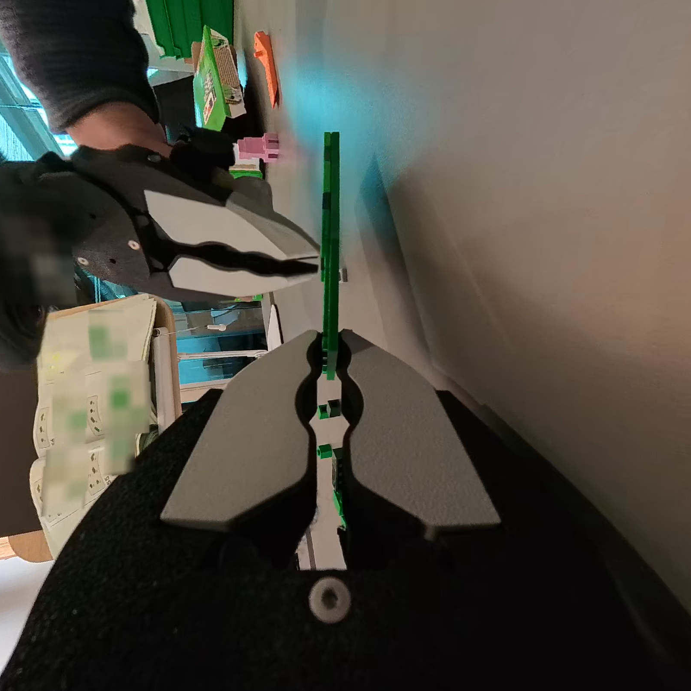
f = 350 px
Along the depth axis, the spot at pixel column 510, row 420 lies beyond the spot at pixel column 585, row 255 by 2.2 centimetres.
The Euclidean distance from the spot at pixel column 510, row 420 to the spot at pixel column 585, row 255 measures 4.3 centimetres.
The camera is separated from the spot at pixel column 578, row 242 by 7.2 centimetres.
In this image, the depth of the spot at pixel column 466, row 56 is roughly 9.6 centimetres.
The camera is separated from the spot at pixel column 494, row 395 by 9.8 centimetres.
When the spot at pixel column 497, row 421 and the spot at pixel column 339, row 507 are compared by distance to the camera, the closer is the spot at pixel column 497, row 421.
The 3D distance between the spot at pixel column 494, row 395 and the spot at pixel column 497, row 421 comes to 0.7 centimetres.
